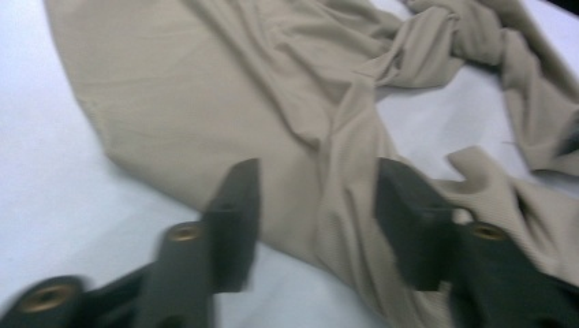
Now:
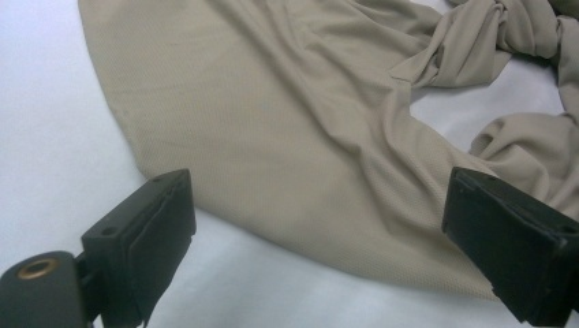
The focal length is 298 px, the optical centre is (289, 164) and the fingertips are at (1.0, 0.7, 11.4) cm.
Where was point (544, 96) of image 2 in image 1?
[490, 99]
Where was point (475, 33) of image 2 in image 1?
[432, 39]
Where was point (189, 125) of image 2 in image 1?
[159, 116]
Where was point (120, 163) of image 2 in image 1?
[89, 152]
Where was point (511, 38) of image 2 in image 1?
[463, 46]
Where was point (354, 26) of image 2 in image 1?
[322, 28]
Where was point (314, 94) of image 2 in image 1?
[282, 92]
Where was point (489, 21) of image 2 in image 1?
[444, 29]
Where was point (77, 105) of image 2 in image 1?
[42, 95]
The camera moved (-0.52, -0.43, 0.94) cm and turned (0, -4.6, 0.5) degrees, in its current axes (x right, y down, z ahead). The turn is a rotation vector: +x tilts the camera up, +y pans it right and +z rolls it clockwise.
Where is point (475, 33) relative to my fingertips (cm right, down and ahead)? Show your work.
In image 1: (432, 39)
Lens distortion: small, but there's too little parallax to triangulate reliably
Estimated depth ≈ 21.6 cm
Right of the camera ≈ 13.7 cm
Down from the camera ≈ -9.6 cm
From the fingertips = (right, down, depth) - fingertips = (13.7, -9.6, 21.6) - (1.0, 0.7, 11.4) = (12.7, -10.3, 10.2) cm
Is that point where the fingertips would close? no
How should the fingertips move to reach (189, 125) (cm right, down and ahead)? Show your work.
In image 1: (159, 116)
Lens distortion: small
Without the rotation = (159, 116) rotated by (0, 4.6, -0.5) degrees = (186, 118)
Disparity in y = 118 - 125 = -7 px, too small to triangulate
Estimated depth ≈ 17.0 cm
Right of the camera = (x - centre x) · depth / focal length = (189 - 289) · 17.0 / 298 = -5.7 cm
Down from the camera = (y - centre y) · depth / focal length = (125 - 164) · 17.0 / 298 = -2.2 cm
From the fingertips = (right, down, depth) - fingertips = (-5.7, -2.2, 17.0) - (1.0, 0.7, 11.4) = (-6.7, -2.9, 5.6) cm
Is that point where the fingertips would close? no
